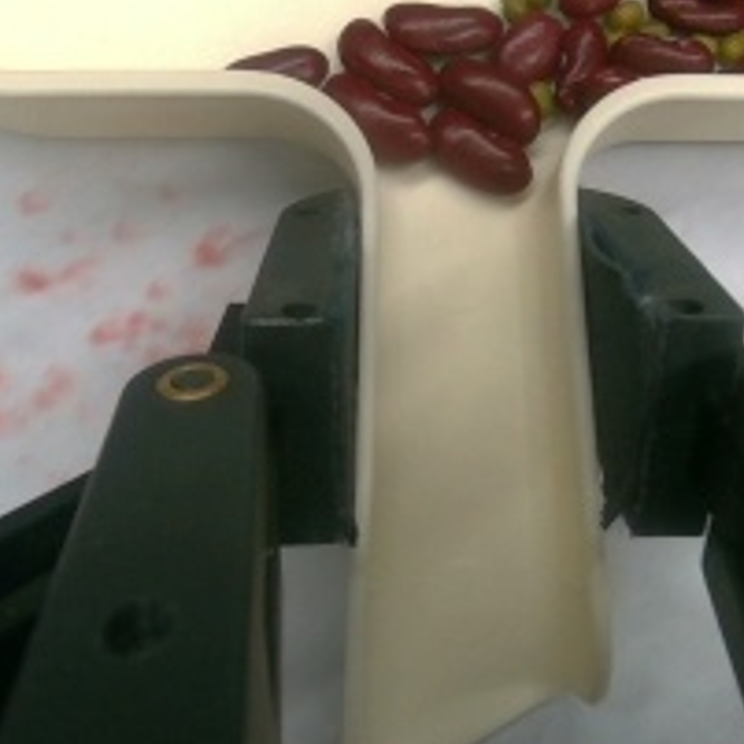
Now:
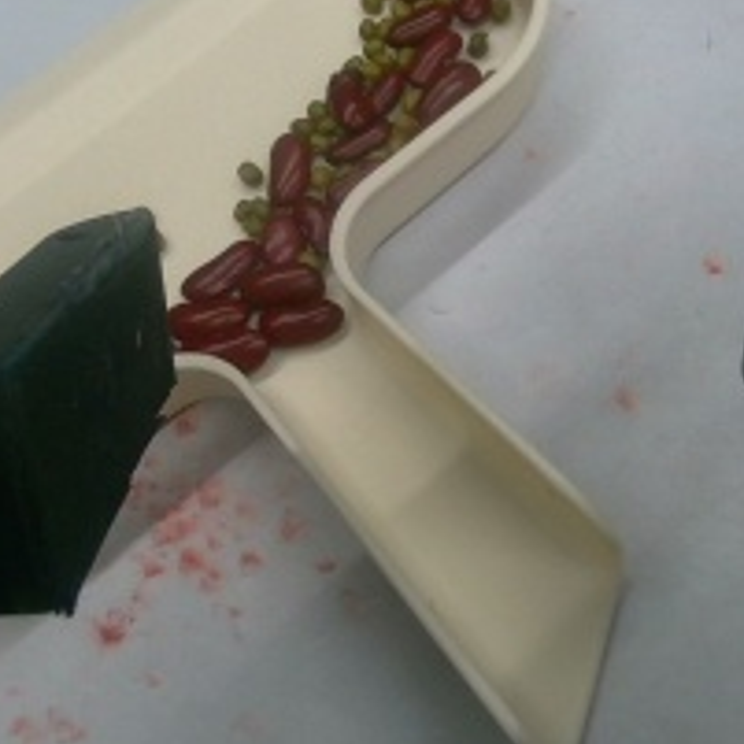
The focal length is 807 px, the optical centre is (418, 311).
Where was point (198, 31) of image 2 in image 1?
out of view
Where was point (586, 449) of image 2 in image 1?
hidden
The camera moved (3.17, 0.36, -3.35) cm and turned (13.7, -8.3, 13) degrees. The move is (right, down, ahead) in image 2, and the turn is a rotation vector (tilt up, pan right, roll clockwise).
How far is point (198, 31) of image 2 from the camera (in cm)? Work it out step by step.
Match in image 1: out of view, so can't triangulate
Estimated depth ≈ 19.0 cm
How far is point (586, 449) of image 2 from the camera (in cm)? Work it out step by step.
Match in image 1: hidden, so can't triangulate
Estimated depth ≈ 13.2 cm
